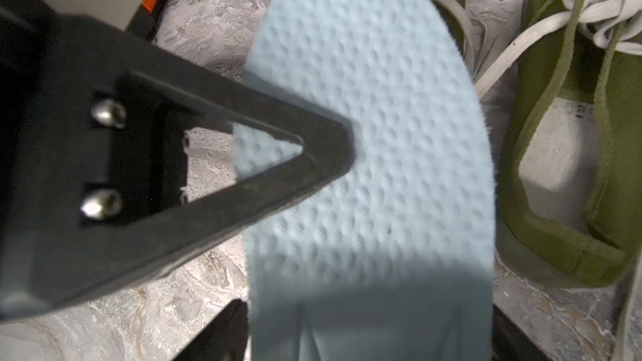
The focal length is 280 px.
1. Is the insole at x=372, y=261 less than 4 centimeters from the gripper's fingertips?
Yes.
